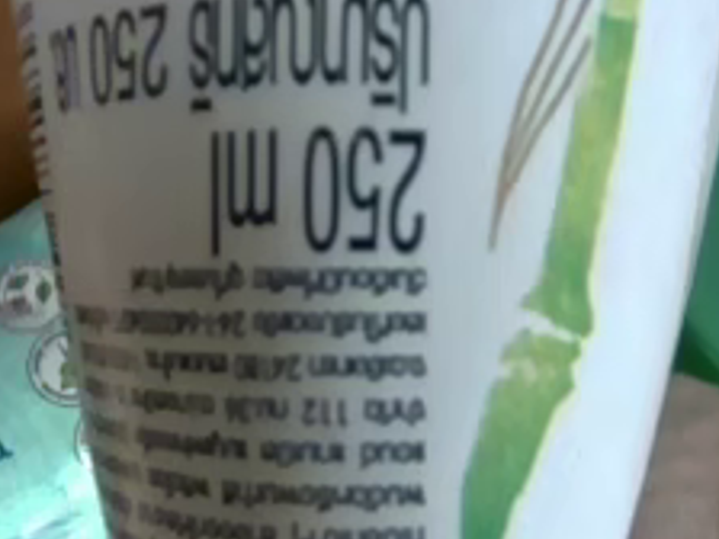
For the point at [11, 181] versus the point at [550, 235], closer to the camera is the point at [550, 235].
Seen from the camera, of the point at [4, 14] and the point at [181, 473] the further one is the point at [4, 14].
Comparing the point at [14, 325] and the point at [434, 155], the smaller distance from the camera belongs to the point at [434, 155].
